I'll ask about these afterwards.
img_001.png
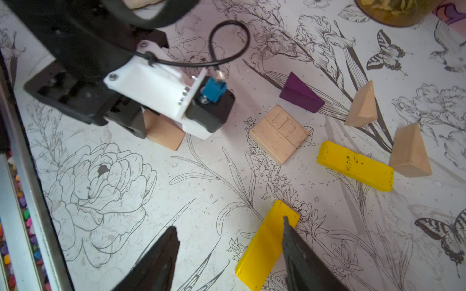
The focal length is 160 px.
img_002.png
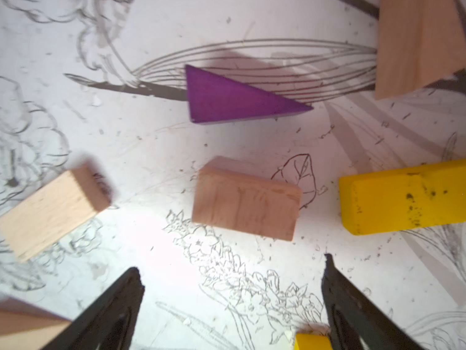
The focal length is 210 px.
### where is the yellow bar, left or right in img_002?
Right

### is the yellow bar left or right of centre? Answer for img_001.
Right

